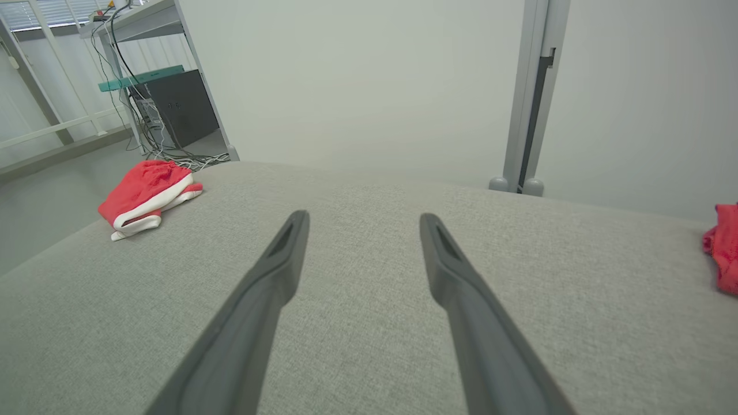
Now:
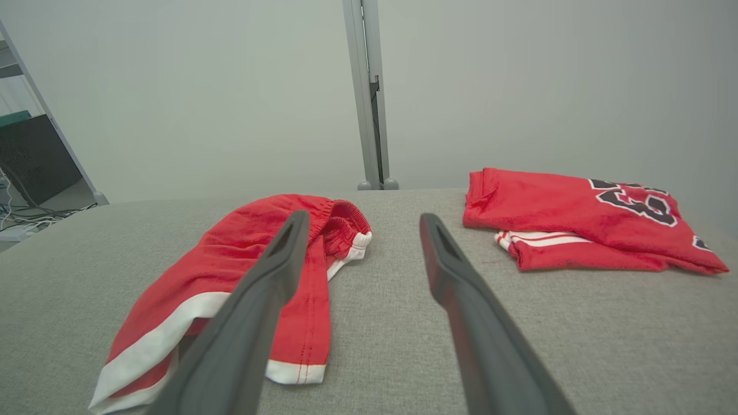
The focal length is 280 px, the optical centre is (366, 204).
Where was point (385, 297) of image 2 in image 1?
[614, 388]
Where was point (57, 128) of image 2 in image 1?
[205, 82]
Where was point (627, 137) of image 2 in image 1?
out of view
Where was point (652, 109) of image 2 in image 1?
out of view
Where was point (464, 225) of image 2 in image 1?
[721, 290]
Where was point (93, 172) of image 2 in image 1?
[229, 127]
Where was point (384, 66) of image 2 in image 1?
[566, 39]
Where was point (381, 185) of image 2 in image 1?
[521, 186]
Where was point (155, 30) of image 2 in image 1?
out of view
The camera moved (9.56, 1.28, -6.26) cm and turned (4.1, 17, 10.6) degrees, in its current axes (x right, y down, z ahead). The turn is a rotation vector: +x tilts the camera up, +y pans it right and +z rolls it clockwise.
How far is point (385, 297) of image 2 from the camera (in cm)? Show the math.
In image 1: (614, 388)
Lens distortion: too large to triangulate
Estimated depth ≈ 24.6 cm
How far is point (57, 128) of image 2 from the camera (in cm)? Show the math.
In image 1: (205, 82)
Lens distortion: too large to triangulate
Estimated depth ≈ 83.1 cm
